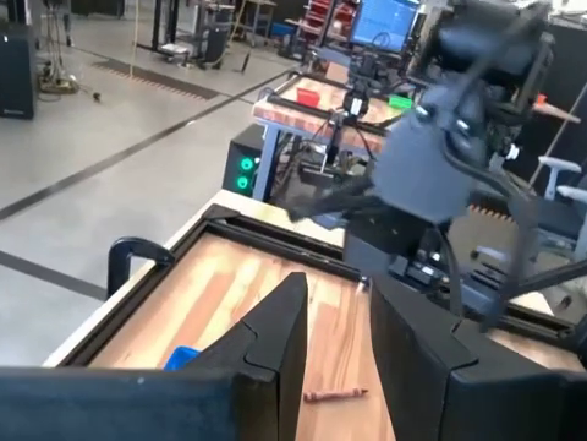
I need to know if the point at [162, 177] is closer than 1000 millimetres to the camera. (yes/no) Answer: no
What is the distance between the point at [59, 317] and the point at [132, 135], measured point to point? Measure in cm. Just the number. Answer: 211.1
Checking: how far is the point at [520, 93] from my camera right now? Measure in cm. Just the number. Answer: 25.9
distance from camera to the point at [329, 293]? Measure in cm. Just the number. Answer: 69.5
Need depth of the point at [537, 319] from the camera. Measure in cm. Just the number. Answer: 73.7
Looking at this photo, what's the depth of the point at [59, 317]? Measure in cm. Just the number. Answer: 158.7
